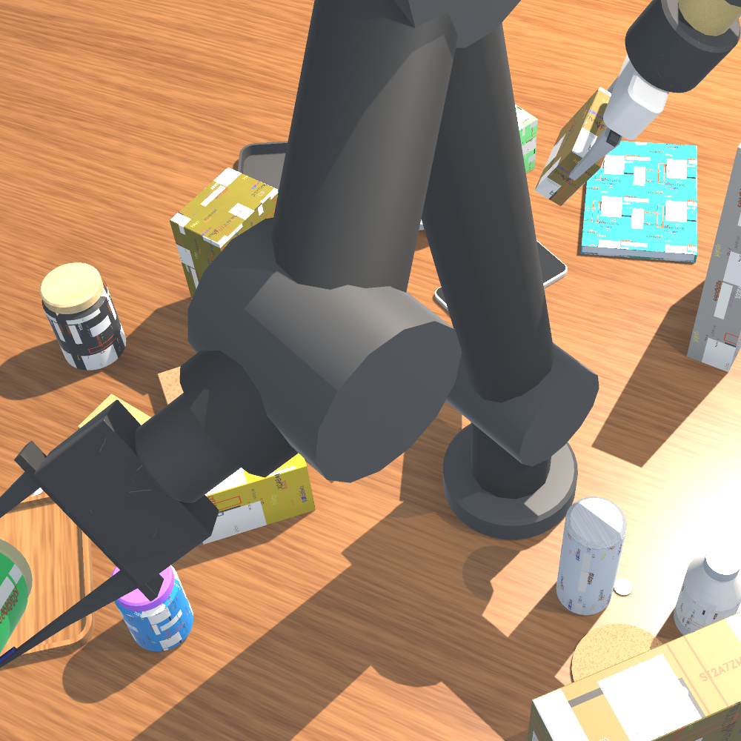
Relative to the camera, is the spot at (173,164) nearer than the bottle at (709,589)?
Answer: No
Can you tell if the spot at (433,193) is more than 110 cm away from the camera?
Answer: No
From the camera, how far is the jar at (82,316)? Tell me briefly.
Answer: That's 121.6 cm.
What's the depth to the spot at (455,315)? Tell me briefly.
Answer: It's about 88.0 cm away.
